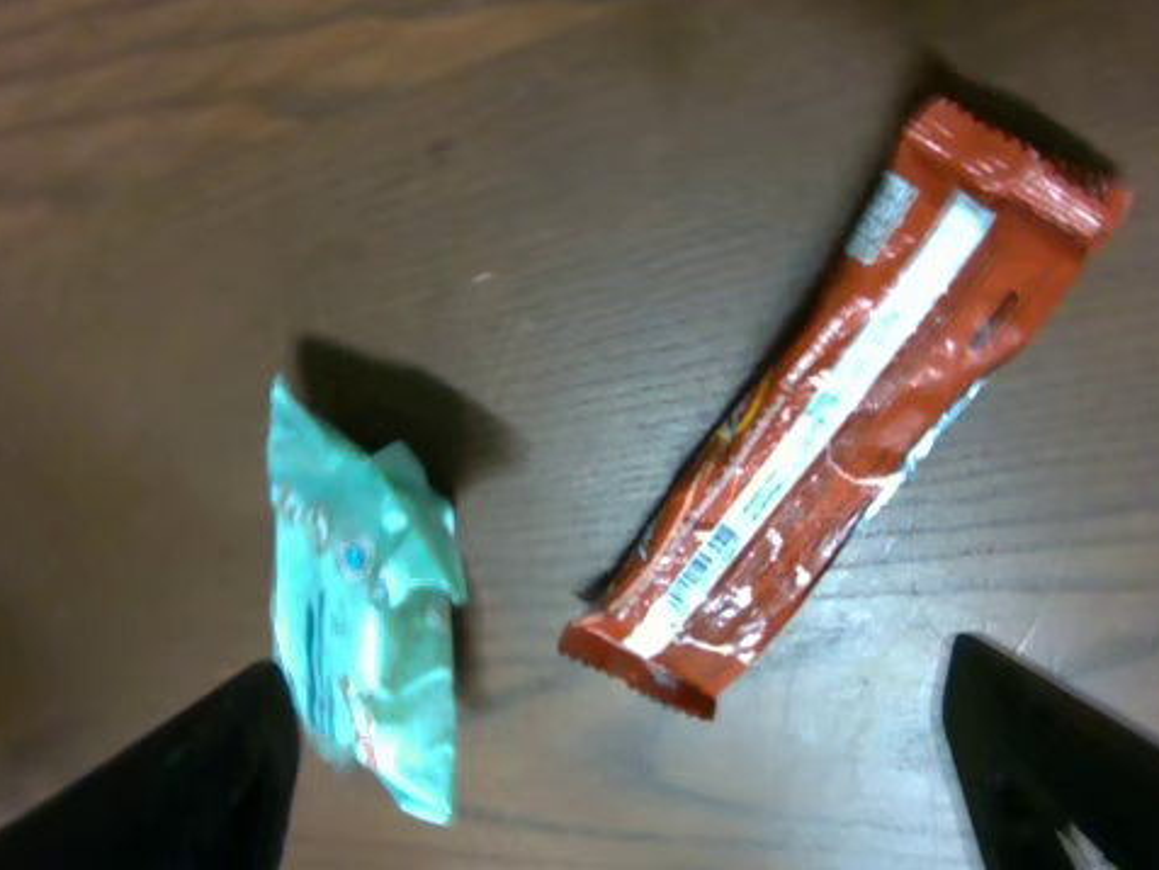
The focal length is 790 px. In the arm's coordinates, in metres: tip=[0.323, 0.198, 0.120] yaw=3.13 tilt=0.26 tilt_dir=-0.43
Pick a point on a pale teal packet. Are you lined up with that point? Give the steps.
Pale teal packet: at (368, 574)
Where the gripper would land: (714, 409)
Offset right in the image ≈ -0.084 m
Offset up in the image ≈ -0.040 m
Image right, in the arm's axes = (cos(yaw), sin(yaw)) = (cos(3.13), sin(3.13)) = (-1.000, 0.012)
Image up, in the arm's axes = (-sin(yaw), cos(yaw)) = (-0.012, -1.000)
Move = offset right · image right + offset up · image up = -0.084 · (-1.000, 0.012) + (-0.040) · (-0.012, -1.000) = (0.084, 0.039) m
New position = tip + move = (0.323, 0.198) + (0.084, 0.039) = (0.407, 0.237) m
Distance to move = √(0.084² + 0.039²) = 0.093 m
Lined up (within 0.02 m)? 0.093 ≥ 0.02, so no
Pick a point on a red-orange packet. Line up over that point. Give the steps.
Red-orange packet: at (987, 222)
Where the gripper would land: (714, 409)
Offset right in the image ≈ 0.059 m
Offset up in the image ≈ 0.052 m
Image right, in the arm's axes = (cos(yaw), sin(yaw)) = (cos(3.13), sin(3.13)) = (-1.000, 0.012)
Image up, in the arm's axes = (-sin(yaw), cos(yaw)) = (-0.012, -1.000)
Move = offset right · image right + offset up · image up = 0.059 · (-1.000, 0.012) + 0.052 · (-0.012, -1.000) = (-0.060, -0.051) m
New position = tip + move = (0.323, 0.198) + (-0.060, -0.051) = (0.263, 0.147) m
Distance to move = √((-0.060)² + (-0.051)²) = 0.079 m
Lined up before moving (within 0.02 m)? 0.079 ≥ 0.02, so no
